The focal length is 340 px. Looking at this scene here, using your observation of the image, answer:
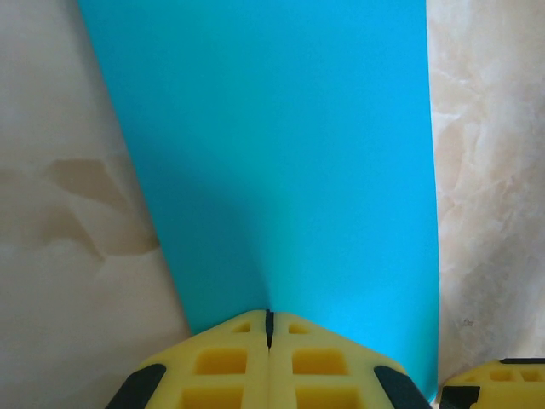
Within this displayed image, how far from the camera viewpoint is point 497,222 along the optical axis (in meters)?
0.161

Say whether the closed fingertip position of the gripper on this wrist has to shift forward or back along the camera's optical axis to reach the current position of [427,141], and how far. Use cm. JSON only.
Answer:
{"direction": "forward", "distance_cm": 2.3}

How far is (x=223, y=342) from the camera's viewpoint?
0.241ft

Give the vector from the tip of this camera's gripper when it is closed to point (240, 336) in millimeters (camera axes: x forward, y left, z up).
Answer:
(-18, 7, 5)

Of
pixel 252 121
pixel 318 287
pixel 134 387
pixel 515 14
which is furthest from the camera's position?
pixel 515 14

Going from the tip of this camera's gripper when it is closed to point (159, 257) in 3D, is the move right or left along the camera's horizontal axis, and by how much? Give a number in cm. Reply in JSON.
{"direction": "left", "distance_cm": 2.5}

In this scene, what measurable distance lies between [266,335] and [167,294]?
0.025 metres

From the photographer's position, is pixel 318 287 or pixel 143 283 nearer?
pixel 143 283

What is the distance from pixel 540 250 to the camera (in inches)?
7.79

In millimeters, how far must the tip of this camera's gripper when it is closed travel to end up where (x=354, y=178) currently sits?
51

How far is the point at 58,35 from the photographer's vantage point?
0.188 feet

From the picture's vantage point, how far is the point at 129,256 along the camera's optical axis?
0.236 ft

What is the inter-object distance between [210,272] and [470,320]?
15.1 cm

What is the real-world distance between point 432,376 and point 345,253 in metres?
0.099

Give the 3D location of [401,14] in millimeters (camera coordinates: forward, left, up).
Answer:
(96, -39, 56)

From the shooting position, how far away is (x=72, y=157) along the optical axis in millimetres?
62

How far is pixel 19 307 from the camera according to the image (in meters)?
0.063

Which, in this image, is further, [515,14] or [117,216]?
[515,14]

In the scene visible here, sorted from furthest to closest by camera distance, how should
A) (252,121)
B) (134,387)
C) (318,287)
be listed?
1. (318,287)
2. (252,121)
3. (134,387)

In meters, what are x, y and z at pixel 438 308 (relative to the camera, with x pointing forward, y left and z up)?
(0.147, -0.076, -0.044)

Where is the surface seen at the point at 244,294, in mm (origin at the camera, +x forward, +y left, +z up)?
(88, 6, -23)

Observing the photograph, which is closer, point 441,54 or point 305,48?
point 305,48

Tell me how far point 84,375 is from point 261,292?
0.045 meters

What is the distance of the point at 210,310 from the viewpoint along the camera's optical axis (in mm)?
84

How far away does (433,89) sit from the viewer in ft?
0.373

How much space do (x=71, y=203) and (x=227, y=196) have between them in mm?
32
